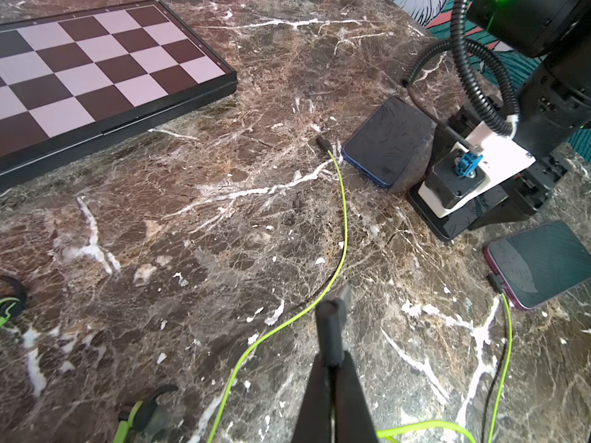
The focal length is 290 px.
1. Checking alignment with the black phone located at column 542, row 261: does the arm go left or right? Return JSON.
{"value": "right"}
2. how far sideways is the checkerboard located at column 33, row 81 from the tool tip
Report lengths in cm. Return JSON. Positive means right.
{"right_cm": -24.9}
3. To aim straight at the checkerboard located at column 33, row 81, how far up or down in the gripper frame should the gripper travel, in cm? Return JSON. Use signs: + is up.
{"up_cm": 6.7}
4. Report the distance the black phone located at column 542, row 261 lies ahead of the fingertips along the gripper's heading. Report lengths in cm. Return JSON.
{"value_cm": 20.0}
5. How far is the checkerboard located at column 33, row 81 beyond where the jaws currently end, along the gripper axis, in cm? Return JSON.
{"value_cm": 19.2}
